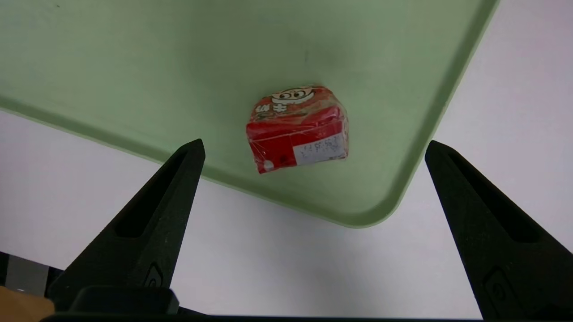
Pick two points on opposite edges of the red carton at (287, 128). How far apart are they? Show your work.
Physical size: about 4.8 cm
Opposite edges: (247, 136), (347, 118)
Apparent size = sqrt((347 - 247)^2 + (136 - 118)^2) = 102 px
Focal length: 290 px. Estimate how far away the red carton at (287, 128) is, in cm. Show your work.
Depth = focal length * physical size / apparent size = 290 * 4.8 / 102 = 13.6 cm
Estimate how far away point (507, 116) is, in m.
0.223
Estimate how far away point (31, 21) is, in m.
0.213
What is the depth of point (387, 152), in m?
0.232
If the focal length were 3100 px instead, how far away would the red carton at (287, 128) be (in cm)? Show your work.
Depth = focal length * physical size / apparent size = 3100 * 4.8 / 102 = 145.9 cm
